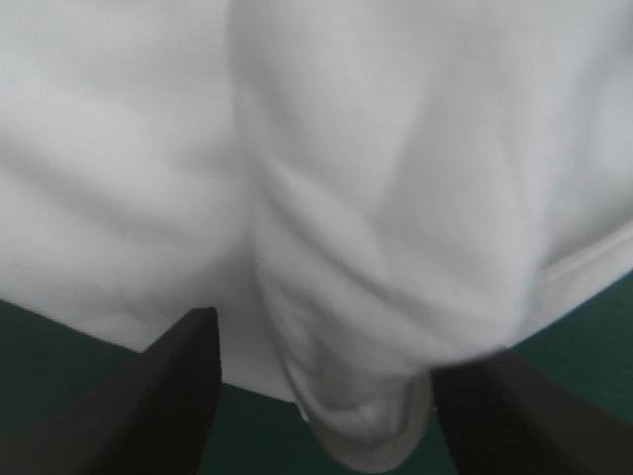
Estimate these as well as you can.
Prompt: Is the cloth located at (x=409, y=167) within a radius of 9.1 cm around the gripper fingertips? Yes or no?
Response: yes

